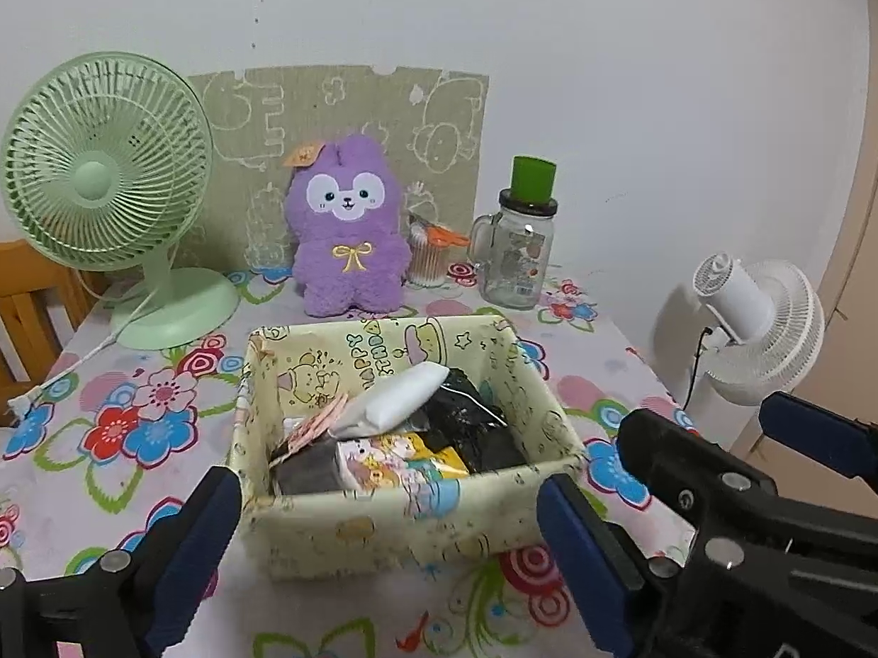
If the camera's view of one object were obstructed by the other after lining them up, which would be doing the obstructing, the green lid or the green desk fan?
the green desk fan
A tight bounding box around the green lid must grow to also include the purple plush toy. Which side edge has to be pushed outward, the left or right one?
left
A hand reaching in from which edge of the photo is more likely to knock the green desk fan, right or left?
left
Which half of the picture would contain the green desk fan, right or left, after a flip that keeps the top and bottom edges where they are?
right
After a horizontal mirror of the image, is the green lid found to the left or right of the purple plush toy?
left
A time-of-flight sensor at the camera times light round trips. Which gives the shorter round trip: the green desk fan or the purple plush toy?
the green desk fan
